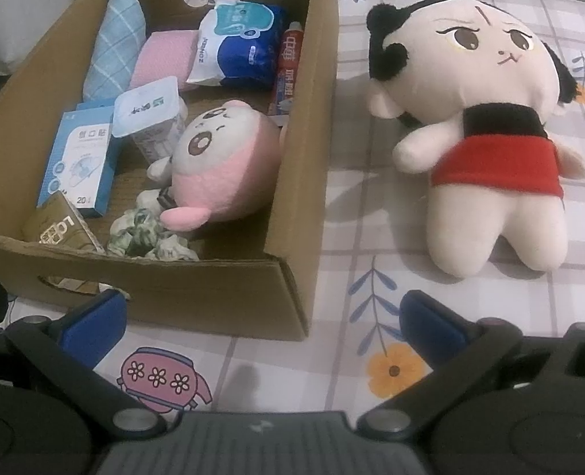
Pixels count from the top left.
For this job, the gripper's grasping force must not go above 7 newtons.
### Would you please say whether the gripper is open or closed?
It is open.

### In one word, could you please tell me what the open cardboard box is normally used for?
Storage

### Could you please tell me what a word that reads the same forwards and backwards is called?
A word that reads the same forwards and backwards is called a palindrome.

### Depth of the spot at (487, 285) from the viewer?
around 22.6 centimeters

### How far does the camera sit from the spot at (535, 207)?
around 18.6 centimeters

### What depth does the camera see the spot at (173, 310) at?
around 21.9 centimeters

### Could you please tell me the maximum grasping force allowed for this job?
The maximum grasping force allowed is 7 newtons.

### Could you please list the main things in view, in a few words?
Cardboard box, plush toys, assorted small items, patterned tablecloth, gripper

### How far back from the lens is the spot at (462, 60)?
around 19.5 centimeters

